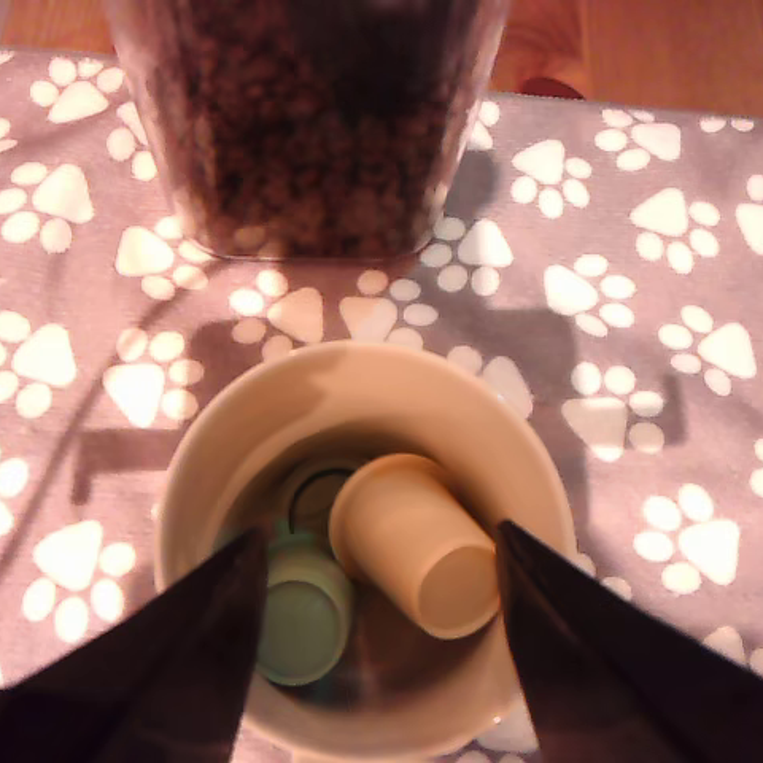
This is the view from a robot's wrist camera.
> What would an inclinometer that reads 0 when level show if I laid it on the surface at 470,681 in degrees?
Approx. 80°.
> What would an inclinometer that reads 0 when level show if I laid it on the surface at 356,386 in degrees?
Approx. 83°.
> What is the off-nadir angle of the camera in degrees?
Approx. 21°.
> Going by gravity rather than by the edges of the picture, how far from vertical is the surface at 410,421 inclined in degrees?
Approx. 7°.
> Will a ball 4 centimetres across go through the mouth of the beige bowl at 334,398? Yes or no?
Yes.
